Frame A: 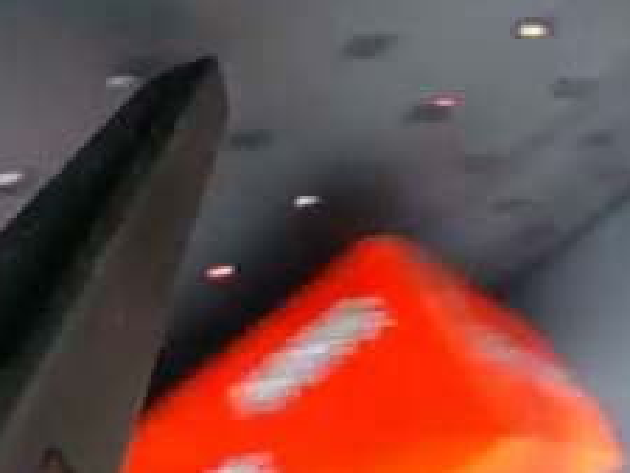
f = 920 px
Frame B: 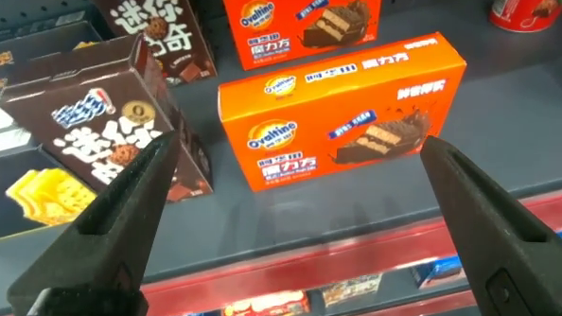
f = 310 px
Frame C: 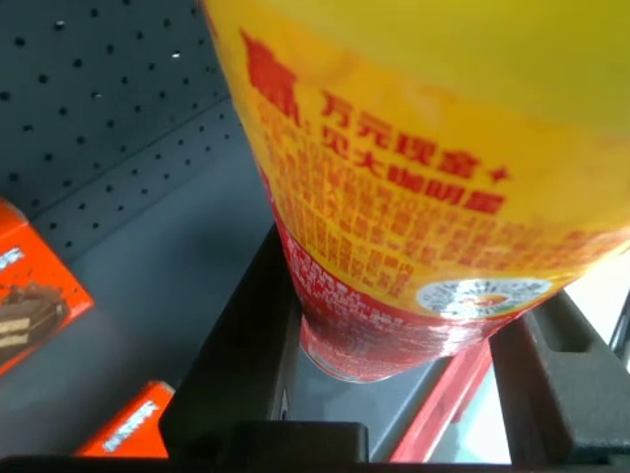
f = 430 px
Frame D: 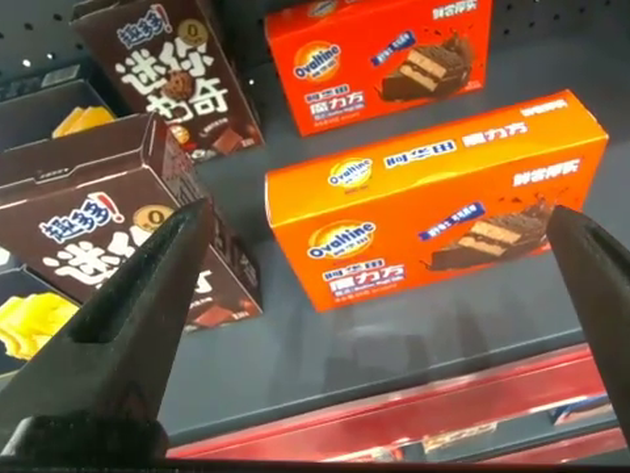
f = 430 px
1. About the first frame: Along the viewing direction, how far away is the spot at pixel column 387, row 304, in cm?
Approximately 14.4 cm
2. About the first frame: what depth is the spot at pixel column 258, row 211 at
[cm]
Approximately 16.7 cm
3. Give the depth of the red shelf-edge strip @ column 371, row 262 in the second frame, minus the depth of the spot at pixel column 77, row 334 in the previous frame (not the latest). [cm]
-6.3 cm
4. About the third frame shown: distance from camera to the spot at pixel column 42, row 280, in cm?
Approximately 30.4 cm
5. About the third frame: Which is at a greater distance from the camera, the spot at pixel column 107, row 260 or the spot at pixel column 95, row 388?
The spot at pixel column 107, row 260
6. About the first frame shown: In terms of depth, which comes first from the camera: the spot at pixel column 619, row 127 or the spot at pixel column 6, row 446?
The spot at pixel column 6, row 446
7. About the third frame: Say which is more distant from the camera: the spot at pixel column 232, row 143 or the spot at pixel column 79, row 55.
The spot at pixel column 232, row 143
